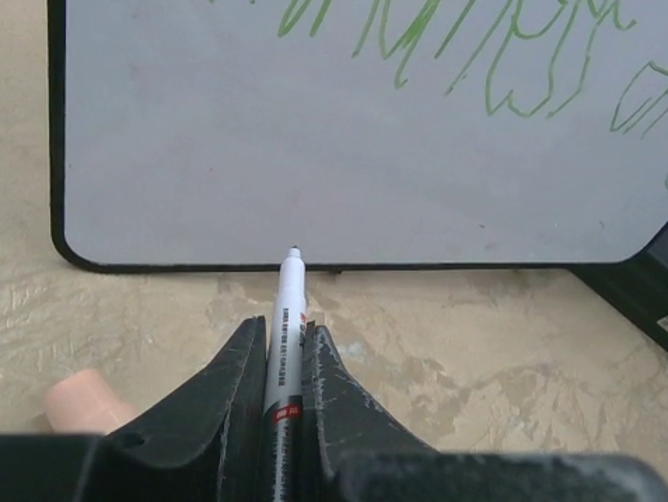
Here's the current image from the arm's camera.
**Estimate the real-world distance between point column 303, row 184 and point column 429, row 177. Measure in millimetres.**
~74 mm

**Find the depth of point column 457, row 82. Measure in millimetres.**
~275 mm

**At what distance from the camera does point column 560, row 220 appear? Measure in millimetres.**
~371 mm

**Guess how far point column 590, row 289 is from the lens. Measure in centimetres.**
~51 cm

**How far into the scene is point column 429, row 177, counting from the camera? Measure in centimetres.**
~31 cm

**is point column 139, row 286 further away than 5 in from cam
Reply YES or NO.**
YES

